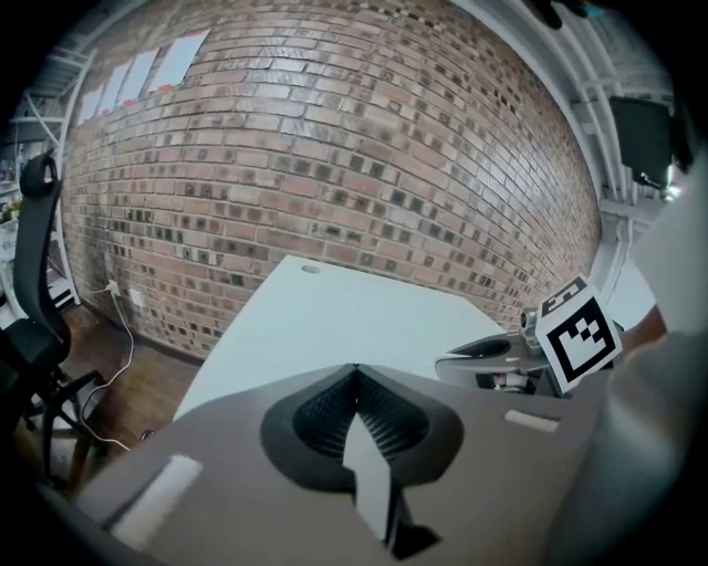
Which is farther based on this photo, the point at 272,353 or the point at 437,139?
the point at 437,139

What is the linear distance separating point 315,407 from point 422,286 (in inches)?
26.51

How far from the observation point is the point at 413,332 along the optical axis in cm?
33.0

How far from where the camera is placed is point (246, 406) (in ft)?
0.175

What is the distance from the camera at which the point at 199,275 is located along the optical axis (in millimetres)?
522

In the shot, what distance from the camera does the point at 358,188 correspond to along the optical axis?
49.9 cm

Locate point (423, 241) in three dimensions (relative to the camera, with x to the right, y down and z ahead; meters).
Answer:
(0.271, -0.157, 0.605)

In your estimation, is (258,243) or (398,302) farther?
(258,243)

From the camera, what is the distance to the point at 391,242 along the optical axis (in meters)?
0.589

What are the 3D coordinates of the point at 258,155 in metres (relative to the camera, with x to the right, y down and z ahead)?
(-0.296, -0.399, 0.406)

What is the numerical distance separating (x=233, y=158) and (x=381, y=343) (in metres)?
0.671

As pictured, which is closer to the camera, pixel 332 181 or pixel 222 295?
pixel 332 181

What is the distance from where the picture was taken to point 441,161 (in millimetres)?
487

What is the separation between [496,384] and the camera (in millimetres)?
124

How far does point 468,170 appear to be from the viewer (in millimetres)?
506

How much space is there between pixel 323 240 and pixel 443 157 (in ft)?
1.756

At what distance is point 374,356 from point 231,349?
7.63 inches
